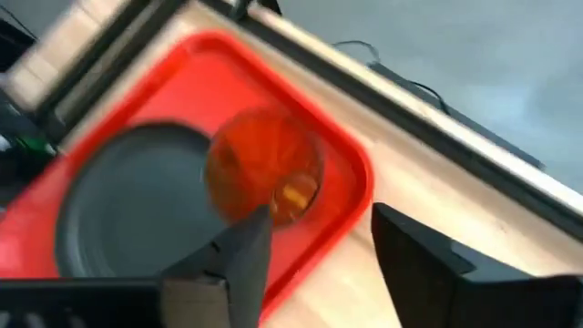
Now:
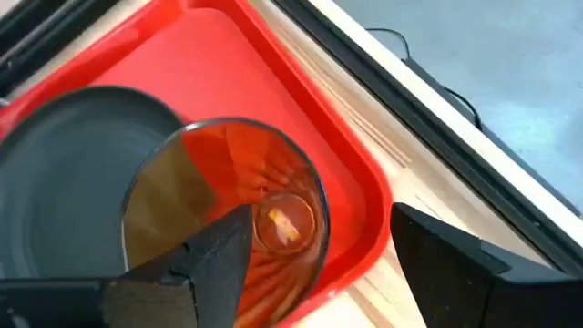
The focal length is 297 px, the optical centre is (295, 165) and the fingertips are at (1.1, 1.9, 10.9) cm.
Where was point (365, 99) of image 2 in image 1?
[343, 100]
